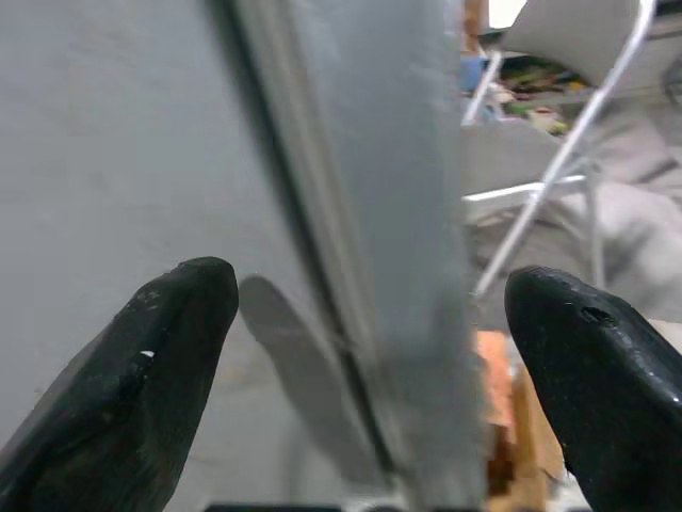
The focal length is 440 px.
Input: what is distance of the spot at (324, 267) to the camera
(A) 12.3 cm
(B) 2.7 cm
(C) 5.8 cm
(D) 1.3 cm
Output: A
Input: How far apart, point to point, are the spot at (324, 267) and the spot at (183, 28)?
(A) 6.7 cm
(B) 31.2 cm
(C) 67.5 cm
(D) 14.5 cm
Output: A
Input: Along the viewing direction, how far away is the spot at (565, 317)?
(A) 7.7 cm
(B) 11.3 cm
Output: A
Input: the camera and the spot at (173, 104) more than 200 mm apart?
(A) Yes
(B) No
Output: B
